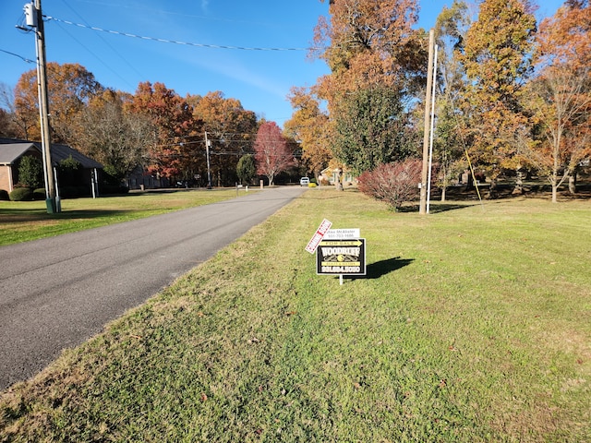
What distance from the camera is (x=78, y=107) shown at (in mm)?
49781

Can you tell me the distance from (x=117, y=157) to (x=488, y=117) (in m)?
35.8

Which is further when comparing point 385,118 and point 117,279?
point 385,118

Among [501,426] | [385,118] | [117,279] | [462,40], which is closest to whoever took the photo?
[501,426]

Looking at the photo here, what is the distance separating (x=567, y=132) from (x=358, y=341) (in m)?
25.6

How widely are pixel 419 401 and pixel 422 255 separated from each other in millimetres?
5117

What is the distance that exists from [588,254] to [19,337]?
1020cm

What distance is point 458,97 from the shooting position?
2486 centimetres

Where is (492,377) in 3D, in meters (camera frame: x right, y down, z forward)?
(1.71, 1.36, 2.83)

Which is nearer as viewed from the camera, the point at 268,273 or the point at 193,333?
the point at 193,333

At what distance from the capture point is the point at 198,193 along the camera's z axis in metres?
37.3

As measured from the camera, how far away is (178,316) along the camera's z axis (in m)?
4.13

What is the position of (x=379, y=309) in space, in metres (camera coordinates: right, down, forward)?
(1.11, 1.17, 4.31)

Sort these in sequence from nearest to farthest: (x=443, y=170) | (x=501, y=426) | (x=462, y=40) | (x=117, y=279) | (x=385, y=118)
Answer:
(x=501, y=426) → (x=117, y=279) → (x=385, y=118) → (x=443, y=170) → (x=462, y=40)

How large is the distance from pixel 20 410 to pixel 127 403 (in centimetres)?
77

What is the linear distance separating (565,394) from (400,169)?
1302 centimetres

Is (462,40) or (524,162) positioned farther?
(462,40)

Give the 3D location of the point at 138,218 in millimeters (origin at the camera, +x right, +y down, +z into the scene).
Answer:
(-6718, -139, 13977)

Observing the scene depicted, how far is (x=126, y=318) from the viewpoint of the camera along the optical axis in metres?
4.04

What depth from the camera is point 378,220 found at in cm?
1305

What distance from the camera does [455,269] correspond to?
6.04 meters

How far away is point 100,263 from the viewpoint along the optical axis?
664 centimetres

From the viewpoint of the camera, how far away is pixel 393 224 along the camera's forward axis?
1177 centimetres
